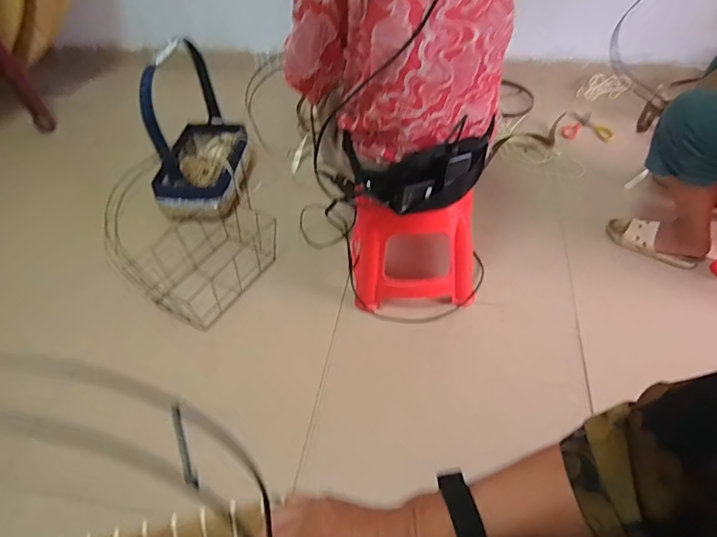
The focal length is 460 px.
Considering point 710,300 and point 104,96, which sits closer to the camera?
point 710,300

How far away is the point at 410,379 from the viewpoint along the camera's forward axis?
1.065 metres

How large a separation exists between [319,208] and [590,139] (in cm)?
110.9

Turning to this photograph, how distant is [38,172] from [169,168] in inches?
44.45

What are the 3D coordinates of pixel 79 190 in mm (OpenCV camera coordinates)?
(-1286, -361, 2157)

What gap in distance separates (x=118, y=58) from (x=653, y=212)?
2267 millimetres

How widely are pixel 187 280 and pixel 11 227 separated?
1.223m

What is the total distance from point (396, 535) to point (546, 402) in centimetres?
81.2

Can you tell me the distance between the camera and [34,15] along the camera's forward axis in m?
1.899

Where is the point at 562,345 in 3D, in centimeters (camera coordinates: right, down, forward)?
(51.0, 19.2, 113.3)

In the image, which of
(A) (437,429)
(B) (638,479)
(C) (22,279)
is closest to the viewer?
(B) (638,479)

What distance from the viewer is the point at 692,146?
1.066 metres

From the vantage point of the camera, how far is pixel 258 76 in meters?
1.190

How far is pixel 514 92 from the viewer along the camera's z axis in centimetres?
191.8

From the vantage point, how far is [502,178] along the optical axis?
154.4cm

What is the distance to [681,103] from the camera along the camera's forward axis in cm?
101.2

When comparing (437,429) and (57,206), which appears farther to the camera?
(57,206)

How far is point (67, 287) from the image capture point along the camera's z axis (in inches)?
84.00

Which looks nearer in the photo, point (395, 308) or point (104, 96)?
point (395, 308)

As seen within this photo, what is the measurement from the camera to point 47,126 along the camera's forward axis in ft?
6.310

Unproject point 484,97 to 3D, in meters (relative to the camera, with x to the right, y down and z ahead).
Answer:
(0.236, -0.320, 0.850)

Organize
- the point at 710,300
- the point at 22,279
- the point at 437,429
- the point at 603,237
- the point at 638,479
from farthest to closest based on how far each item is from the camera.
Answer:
the point at 22,279 > the point at 603,237 > the point at 710,300 > the point at 437,429 > the point at 638,479

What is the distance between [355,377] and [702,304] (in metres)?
0.947
